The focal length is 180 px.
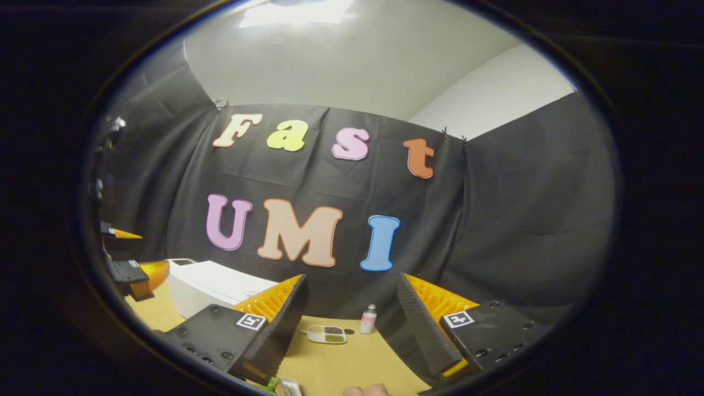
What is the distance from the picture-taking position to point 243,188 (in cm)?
74.7

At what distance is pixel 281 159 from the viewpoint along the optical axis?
0.803 m

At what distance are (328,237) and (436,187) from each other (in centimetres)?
60.4

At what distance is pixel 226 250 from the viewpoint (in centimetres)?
67.3

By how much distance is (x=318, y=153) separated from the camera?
2.740 feet

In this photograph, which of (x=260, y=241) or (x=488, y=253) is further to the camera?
(x=260, y=241)

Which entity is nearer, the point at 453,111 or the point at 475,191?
the point at 475,191

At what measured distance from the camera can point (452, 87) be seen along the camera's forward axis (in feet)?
3.869

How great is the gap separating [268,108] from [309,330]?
1366 millimetres

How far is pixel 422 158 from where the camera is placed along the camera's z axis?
0.848 m

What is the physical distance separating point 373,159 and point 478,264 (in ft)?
2.506

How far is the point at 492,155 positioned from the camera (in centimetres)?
62.4

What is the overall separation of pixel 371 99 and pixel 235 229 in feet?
6.517

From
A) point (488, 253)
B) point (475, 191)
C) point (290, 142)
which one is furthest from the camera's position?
point (290, 142)

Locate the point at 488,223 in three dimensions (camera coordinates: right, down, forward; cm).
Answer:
(60.1, 11.2, 60.0)

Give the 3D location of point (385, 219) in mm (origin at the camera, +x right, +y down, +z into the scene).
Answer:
(153, 94, 794)

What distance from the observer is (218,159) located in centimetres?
74.5
